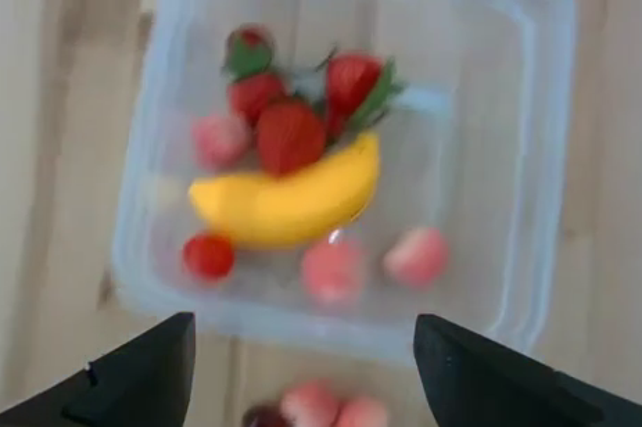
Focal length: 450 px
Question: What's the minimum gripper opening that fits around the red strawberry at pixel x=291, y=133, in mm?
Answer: Roughly 32mm

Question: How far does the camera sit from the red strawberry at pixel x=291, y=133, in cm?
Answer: Roughly 20.7cm

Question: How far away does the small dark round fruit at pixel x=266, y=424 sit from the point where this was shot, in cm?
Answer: Roughly 20.9cm

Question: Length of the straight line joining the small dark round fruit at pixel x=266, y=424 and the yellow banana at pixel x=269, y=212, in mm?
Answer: Roughly 98mm

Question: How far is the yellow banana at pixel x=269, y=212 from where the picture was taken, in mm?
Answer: Roughly 199mm

